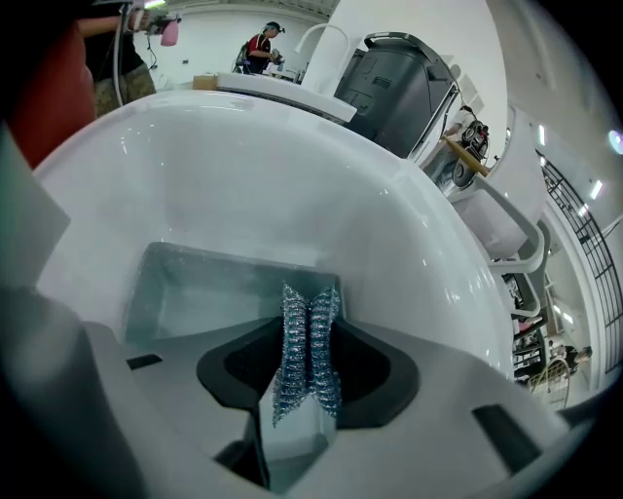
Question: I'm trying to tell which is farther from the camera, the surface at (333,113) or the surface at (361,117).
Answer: the surface at (361,117)

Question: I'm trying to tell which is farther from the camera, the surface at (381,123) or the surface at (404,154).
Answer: the surface at (404,154)

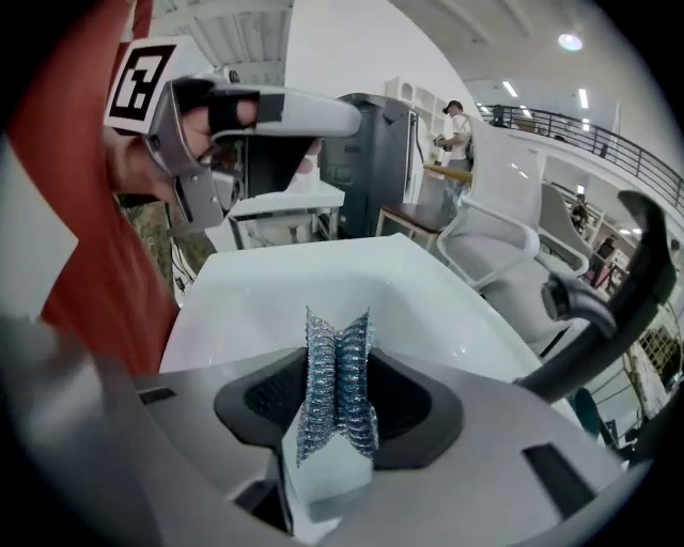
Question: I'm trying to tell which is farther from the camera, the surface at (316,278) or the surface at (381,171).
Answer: the surface at (381,171)

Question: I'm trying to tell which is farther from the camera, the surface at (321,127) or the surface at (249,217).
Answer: the surface at (249,217)

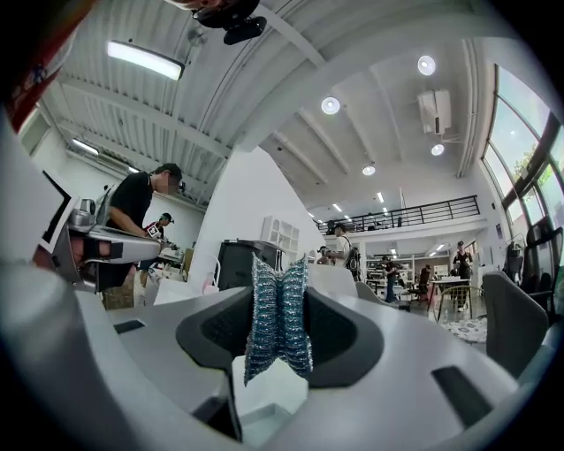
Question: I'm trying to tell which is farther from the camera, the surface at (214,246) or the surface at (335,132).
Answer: the surface at (335,132)

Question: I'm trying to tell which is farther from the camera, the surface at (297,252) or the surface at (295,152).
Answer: the surface at (295,152)

